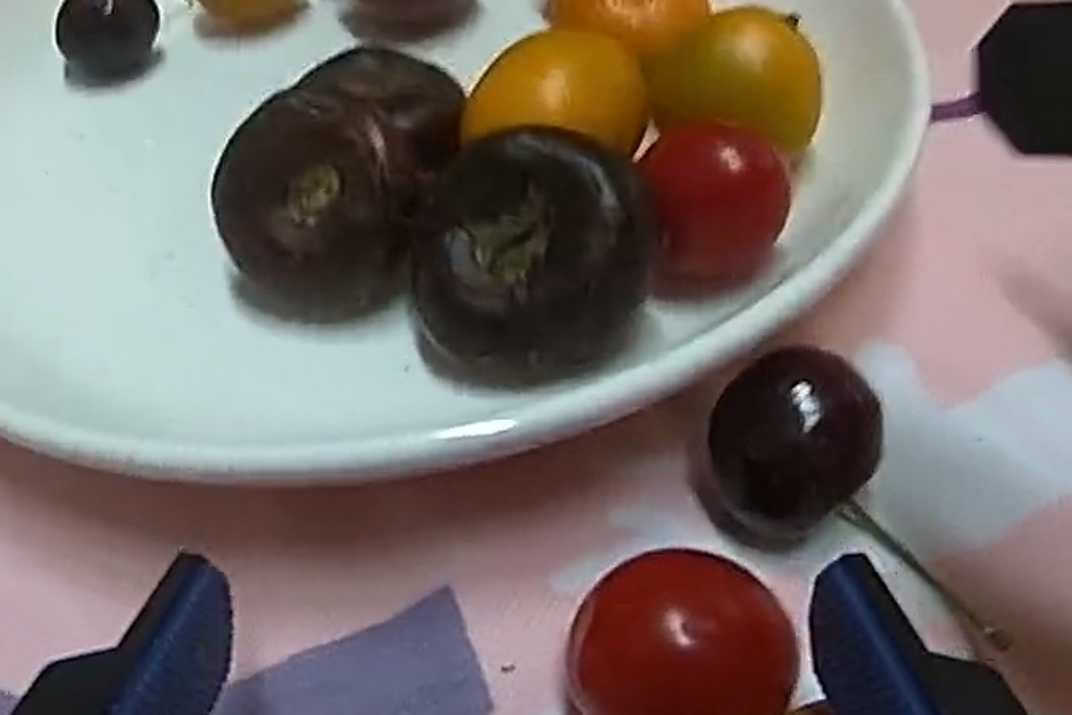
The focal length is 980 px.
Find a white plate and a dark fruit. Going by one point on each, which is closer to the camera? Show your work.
White plate: pixel (35, 258), depth ≈ 20.4 cm
Dark fruit: pixel (537, 229), depth ≈ 16.0 cm
Comparison: 16.0 < 20.4
Answer: dark fruit
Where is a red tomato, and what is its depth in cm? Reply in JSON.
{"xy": [678, 645], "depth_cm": 11.9}
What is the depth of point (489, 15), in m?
0.266
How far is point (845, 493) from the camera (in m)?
0.144
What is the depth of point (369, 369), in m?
0.178
